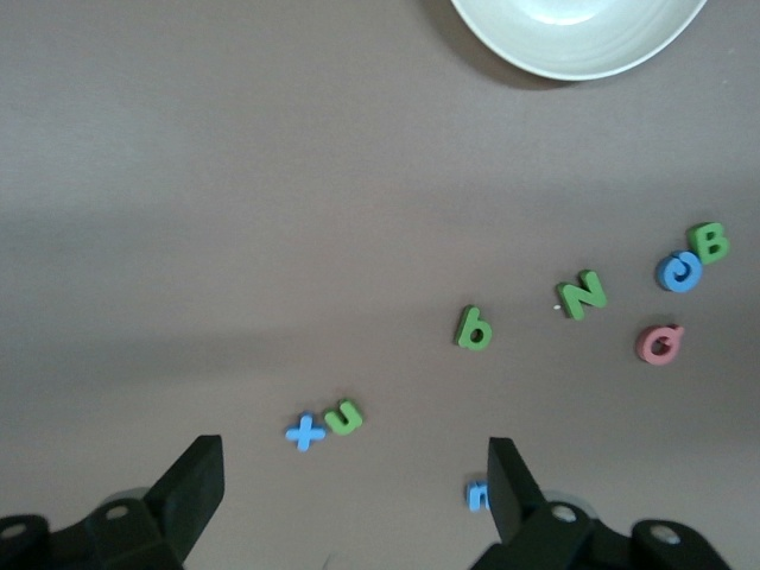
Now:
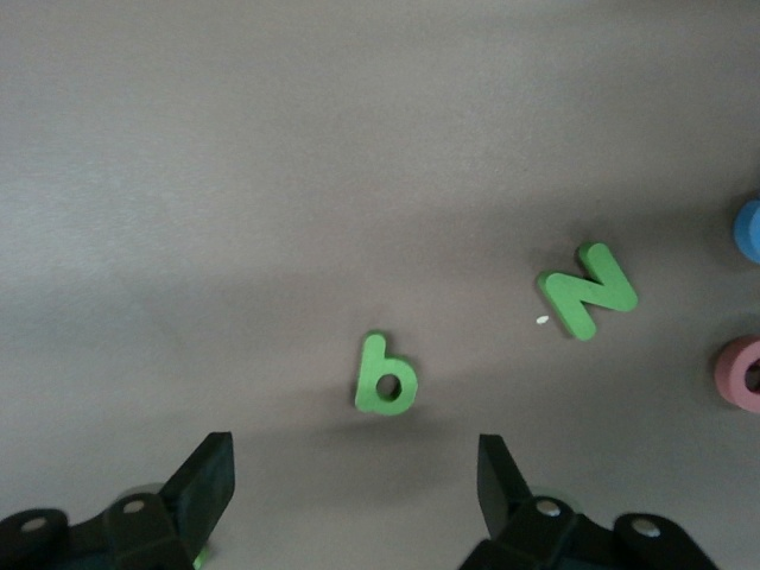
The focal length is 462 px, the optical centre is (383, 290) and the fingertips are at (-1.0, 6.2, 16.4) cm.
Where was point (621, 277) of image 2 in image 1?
[600, 289]
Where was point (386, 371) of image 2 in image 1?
[477, 327]
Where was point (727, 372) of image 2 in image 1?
[643, 343]
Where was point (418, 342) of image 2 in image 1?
[493, 313]
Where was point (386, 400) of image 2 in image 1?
[474, 341]
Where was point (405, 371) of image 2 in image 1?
[486, 327]
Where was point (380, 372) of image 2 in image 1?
[474, 327]
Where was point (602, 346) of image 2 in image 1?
[586, 324]
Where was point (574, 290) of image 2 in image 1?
[576, 294]
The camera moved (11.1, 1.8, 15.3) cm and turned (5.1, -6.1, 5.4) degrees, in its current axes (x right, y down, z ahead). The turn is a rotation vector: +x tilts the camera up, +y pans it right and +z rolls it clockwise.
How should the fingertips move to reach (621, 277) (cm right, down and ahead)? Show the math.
Same point in image 1: (600, 289)
Lens distortion: small
Corrected for the turn = (600, 289) rotated by (-5.1, 6.1, -5.4) degrees = (665, 307)
Disparity in x = 665 - 621 = 44 px
Pixels from centre = 665 - 383 = 282 px
Depth = (focal length * move right - pixels from centre * move ahead) / disparity = (462 * 11.1 - 282 * 15.3) / 44 = (5128.2 - 4314.6) / 44 = 813.6 / 44 = 18.5 cm
Right of the camera = (x - centre x) * depth / focal length = (621 - 383) * 18.5 / 462 = 9.5 cm
Down from the camera = (y - centre y) * depth / focal length = (277 - 290) * 18.5 / 462 = -0.5 cm
From the fingertips = (right, down, depth) - fingertips = (9.5, -0.5, 18.5) - (-1.0, 6.2, 16.4) = (10.5, -6.7, 2.1) cm
Between the fingers? no
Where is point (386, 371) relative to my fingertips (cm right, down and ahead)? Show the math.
Same point in image 1: (477, 327)
Lens distortion: small
Corrected for the turn = (477, 327) rotated by (-5.1, 6.1, -5.4) degrees = (536, 359)
Disparity in x = 536 - 386 = 150 px
Pixels from centre = 536 - 383 = 153 px
Depth = (focal length * move right - pixels from centre * move ahead) / disparity = (462 * 11.1 - 153 * 15.3) / 150 = (5128.2 - 2340.9) / 150 = 2787.3 / 150 = 18.6 cm
Right of the camera = (x - centre x) * depth / focal length = (386 - 383) * 18.6 / 462 = 0.1 cm
Down from the camera = (y - centre y) * depth / focal length = (371 - 290) * 18.6 / 462 = 3.3 cm
From the fingertips = (right, down, depth) - fingertips = (0.1, 3.3, 18.6) - (-1.0, 6.2, 16.4) = (1.1, -2.9, 2.2) cm
Between the fingers? no
